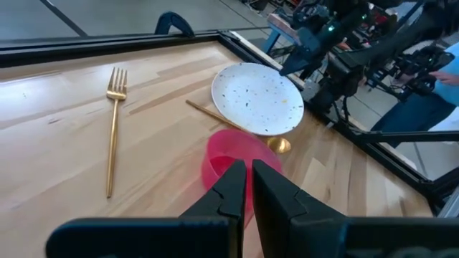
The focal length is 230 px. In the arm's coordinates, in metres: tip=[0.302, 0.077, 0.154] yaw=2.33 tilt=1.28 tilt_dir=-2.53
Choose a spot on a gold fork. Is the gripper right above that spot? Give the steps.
Gold fork: at (117, 94)
Spot straight below the gripper: below the image
Gap right in the image ≈ -0.124 m
Gap up in the image ≈ 0.238 m
Image right, in the arm's axes = (cos(yaw), sin(yaw)) = (cos(2.33), sin(2.33)) = (-0.688, 0.725)
Image up, in the arm's axes = (-sin(yaw), cos(yaw)) = (-0.725, -0.688)
Move = gap right × image right + gap up × image up = -0.124 × (-0.688, 0.725) + 0.238 × (-0.725, -0.688) = (-0.087, -0.254) m
Goal = tip + move = (0.302, 0.077) + (-0.087, -0.254) = (0.215, -0.177) m
Length of the move = √((-0.087)² + (-0.254)²) = 0.268 m
Lined up (within 0.02 m)? 0.268 ≥ 0.02, so no
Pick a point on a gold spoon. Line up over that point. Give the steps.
Gold spoon: at (277, 143)
Spot straight below the gripper: below the image
Gap right in the image ≈ 0.158 m
Gap up in the image ≈ 0.248 m
Image right, in the arm's axes = (cos(yaw), sin(yaw)) = (cos(2.33), sin(2.33)) = (-0.688, 0.725)
Image up, in the arm's axes = (-sin(yaw), cos(yaw)) = (-0.725, -0.688)
Move = gap right × image right + gap up × image up = 0.158 × (-0.688, 0.725) + 0.248 × (-0.725, -0.688) = (-0.289, -0.056) m
Goal = tip + move = (0.302, 0.077) + (-0.289, -0.056) = (0.013, 0.021) m
Length of the move = √((-0.289)² + (-0.056)²) = 0.294 m
Lined up already (within 0.02 m)? 0.294 ≥ 0.02, so no
